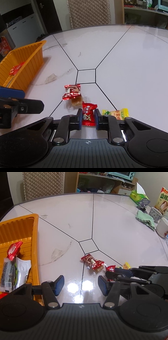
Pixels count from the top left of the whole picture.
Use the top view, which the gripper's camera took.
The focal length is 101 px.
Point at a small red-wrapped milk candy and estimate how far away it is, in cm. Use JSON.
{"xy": [88, 115], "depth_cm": 13.8}
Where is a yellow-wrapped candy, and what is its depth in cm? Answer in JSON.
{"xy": [116, 112], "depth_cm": 15.5}
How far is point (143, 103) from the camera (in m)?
0.170
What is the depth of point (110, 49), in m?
0.296
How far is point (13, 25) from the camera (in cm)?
140.2
